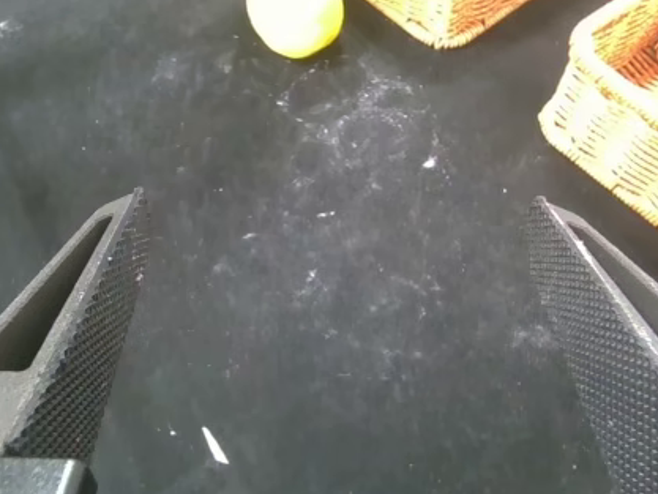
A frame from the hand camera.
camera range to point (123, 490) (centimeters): 26.7
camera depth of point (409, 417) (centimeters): 27.0
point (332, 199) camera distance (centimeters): 33.1
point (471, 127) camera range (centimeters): 34.5
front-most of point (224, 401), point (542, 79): point (224, 401)
